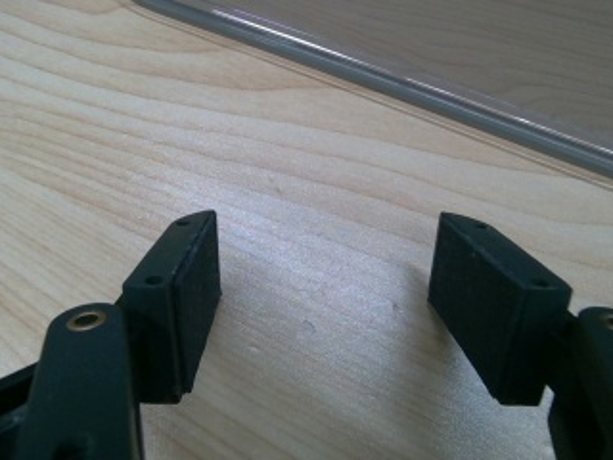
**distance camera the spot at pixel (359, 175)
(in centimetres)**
12.8 cm.

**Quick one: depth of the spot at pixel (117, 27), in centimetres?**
15.9 cm.

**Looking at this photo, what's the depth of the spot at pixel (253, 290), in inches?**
4.3 in.

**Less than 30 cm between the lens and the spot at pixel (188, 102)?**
Yes.

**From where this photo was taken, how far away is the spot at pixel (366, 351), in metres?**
0.103 m.

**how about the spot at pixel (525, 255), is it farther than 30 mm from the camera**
Yes.

